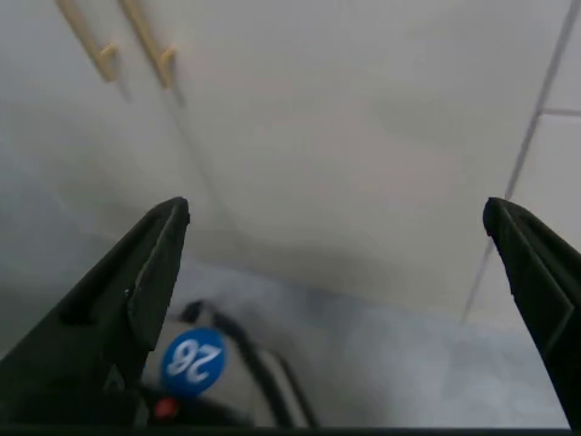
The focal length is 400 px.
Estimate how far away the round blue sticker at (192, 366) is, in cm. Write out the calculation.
Physical size ~ 9.4 cm
Endpoints: (190, 396), (195, 330)
Size in the image = sqrt((195 - 190)**2 + (396 - 330)**2) = 66 px
Distance = focal length * physical size / size in the image = 400 * 9.4 / 66 = 57.0 cm
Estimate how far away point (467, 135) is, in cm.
36.6
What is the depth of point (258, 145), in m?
0.485
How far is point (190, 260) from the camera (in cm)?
92.7
